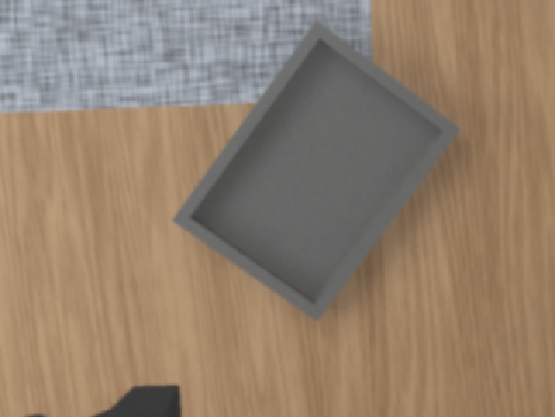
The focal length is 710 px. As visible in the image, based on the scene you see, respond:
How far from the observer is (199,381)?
1.095 feet

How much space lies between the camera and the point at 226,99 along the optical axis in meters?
0.313

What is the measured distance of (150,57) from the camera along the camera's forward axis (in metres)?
0.310

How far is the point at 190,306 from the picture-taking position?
1.076 ft

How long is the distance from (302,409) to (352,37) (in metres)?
0.171

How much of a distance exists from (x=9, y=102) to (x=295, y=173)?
12.7 cm

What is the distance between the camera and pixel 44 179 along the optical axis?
1.046ft

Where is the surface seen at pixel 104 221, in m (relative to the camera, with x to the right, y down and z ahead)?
(-0.076, 0.006, 0.322)

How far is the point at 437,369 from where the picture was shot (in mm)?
333

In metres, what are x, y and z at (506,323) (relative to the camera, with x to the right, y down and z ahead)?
(0.106, 0.053, 0.330)

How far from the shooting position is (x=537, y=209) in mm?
321

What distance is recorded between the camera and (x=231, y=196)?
317 millimetres
